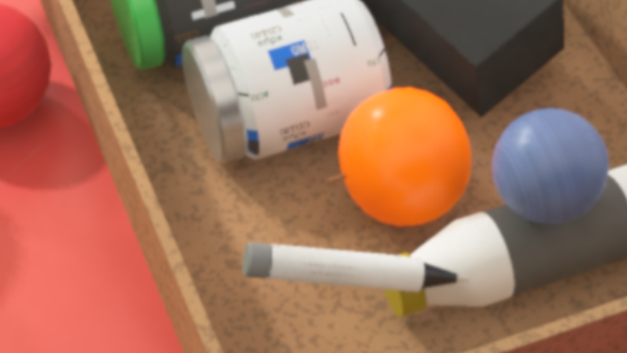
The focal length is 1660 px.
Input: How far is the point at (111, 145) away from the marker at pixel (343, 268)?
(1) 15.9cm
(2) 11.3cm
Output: 1
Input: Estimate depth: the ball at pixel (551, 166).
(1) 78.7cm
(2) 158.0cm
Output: 1
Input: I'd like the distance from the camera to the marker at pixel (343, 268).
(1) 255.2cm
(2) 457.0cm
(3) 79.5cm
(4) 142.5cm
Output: 3
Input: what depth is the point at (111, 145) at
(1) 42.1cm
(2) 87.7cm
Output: 2
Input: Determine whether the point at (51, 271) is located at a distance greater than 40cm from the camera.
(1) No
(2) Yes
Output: 2
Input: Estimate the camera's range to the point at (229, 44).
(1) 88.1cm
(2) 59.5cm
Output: 1
